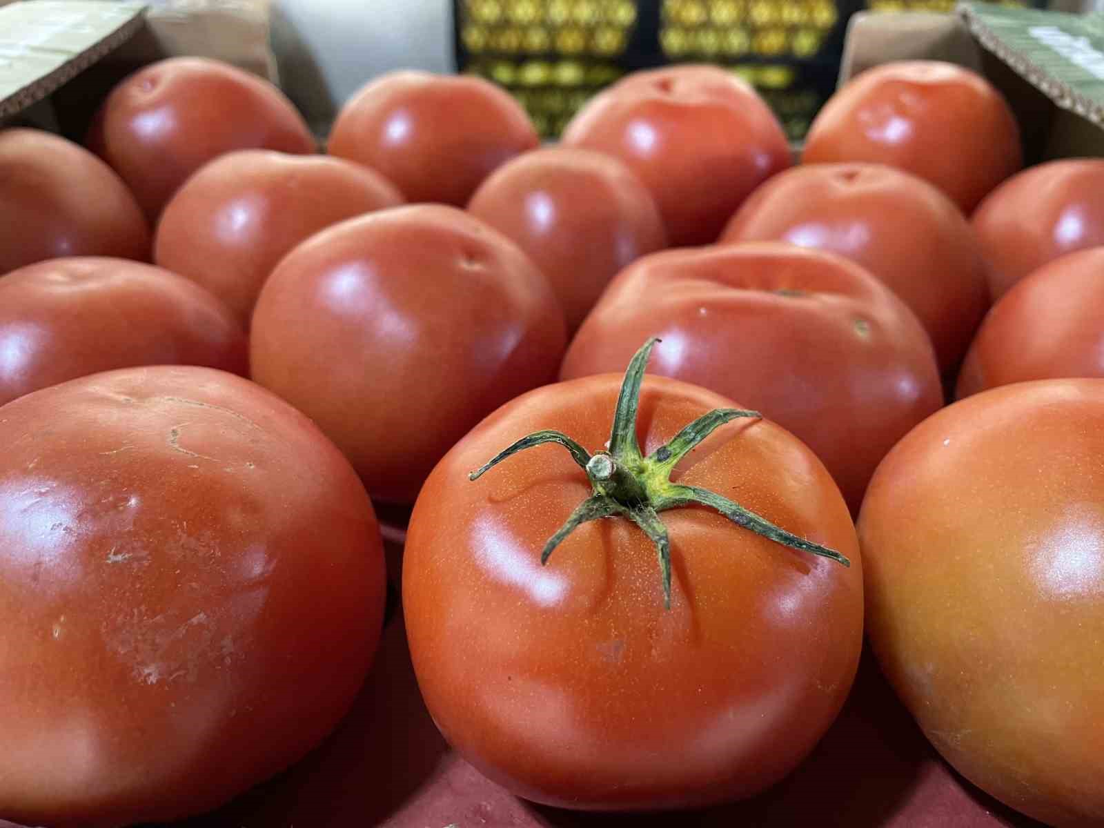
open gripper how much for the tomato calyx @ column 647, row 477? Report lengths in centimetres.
5.9 centimetres.
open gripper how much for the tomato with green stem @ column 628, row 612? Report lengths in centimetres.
7.9 centimetres.
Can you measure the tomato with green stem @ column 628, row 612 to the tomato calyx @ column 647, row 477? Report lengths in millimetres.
25 millimetres.
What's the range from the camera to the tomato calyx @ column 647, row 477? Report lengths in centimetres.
22.5 centimetres.
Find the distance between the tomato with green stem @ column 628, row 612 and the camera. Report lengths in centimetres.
21.3 centimetres.
